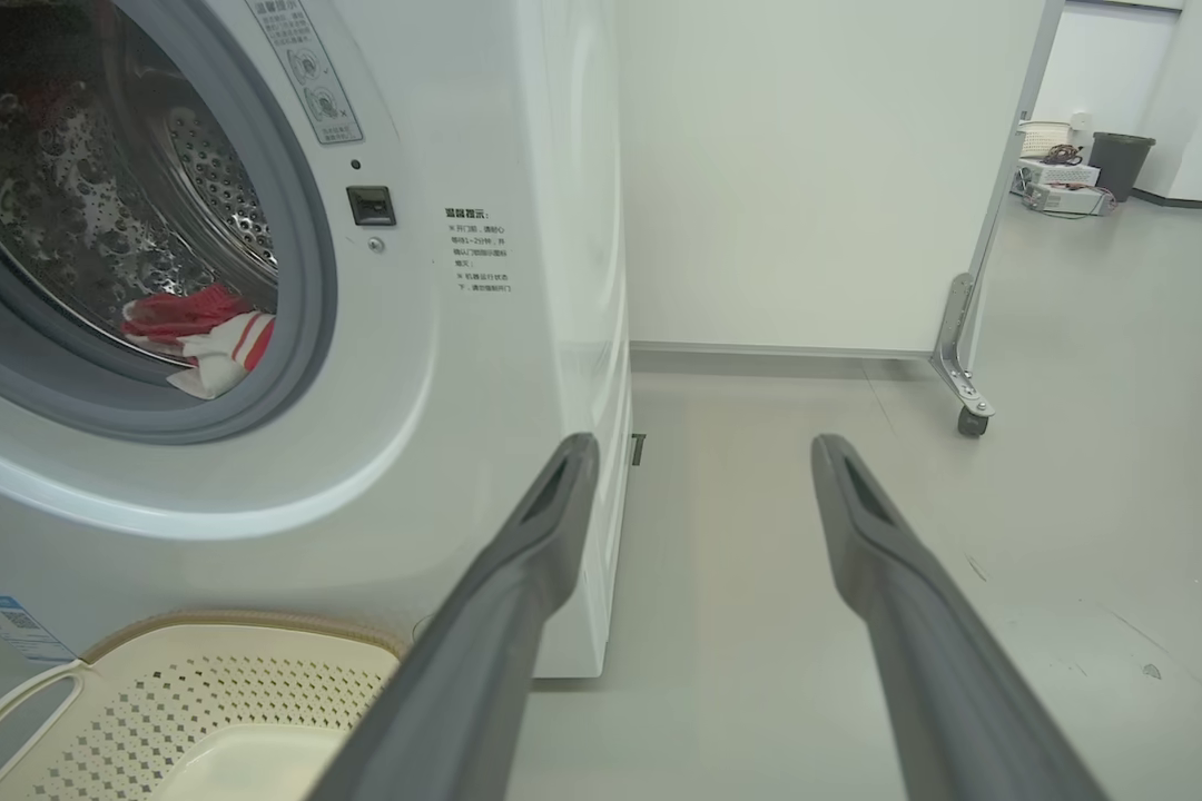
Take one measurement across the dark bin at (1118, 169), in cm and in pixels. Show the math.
Physical span ≈ 25.2 cm
Endpoints: (1114, 194), (1125, 135)
Apparent span = √((1125 - 1114)² + (194 - 135)²) = 60 px
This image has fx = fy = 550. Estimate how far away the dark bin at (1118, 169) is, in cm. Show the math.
Depth = focal length × physical span / apparent span = 550 × 25.2 / 60 = 231.0 cm
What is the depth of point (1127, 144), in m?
2.34
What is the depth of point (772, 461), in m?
0.83
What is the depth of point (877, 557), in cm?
7.4
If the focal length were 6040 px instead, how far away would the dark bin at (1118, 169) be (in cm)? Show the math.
Depth = focal length × physical span / apparent span = 6040 × 25.2 / 60 = 2536.8 cm
